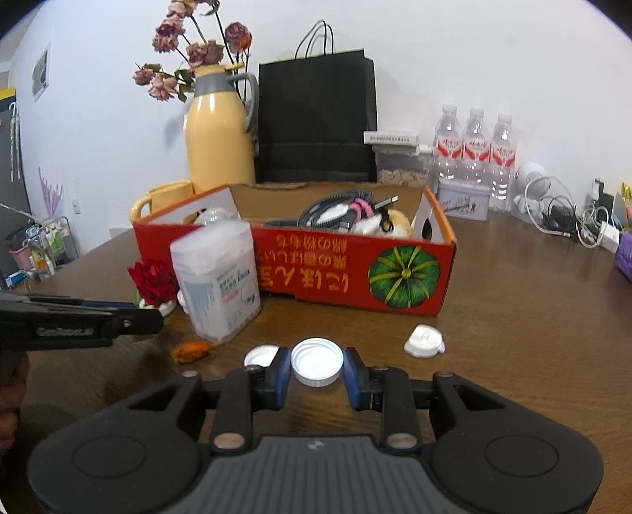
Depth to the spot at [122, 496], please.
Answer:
33 mm
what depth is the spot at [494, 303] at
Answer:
263 mm
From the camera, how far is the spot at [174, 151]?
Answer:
834 mm
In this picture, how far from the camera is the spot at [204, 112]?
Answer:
467 mm
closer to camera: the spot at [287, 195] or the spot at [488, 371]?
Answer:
the spot at [488, 371]
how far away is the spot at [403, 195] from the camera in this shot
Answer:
412 mm
